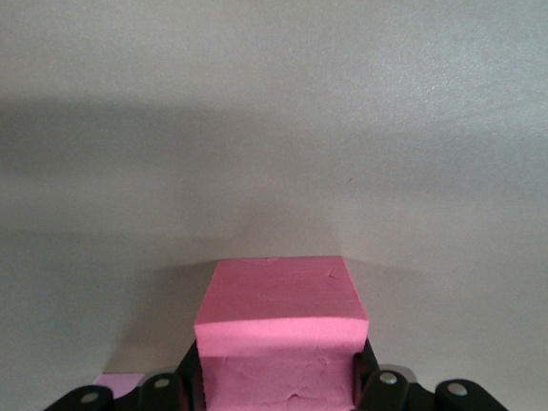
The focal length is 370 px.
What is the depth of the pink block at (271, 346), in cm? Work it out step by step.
Real size: about 5.8 cm
Opposite edges: (197, 346), (362, 346)
Apparent size = 362 - 197 = 165 px
Distance from the camera = focal length * real size / apparent size = 370 * 5.8 / 165 = 13.0 cm
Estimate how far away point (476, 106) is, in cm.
16.4
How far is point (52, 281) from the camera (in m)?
0.175
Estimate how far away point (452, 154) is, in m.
0.169
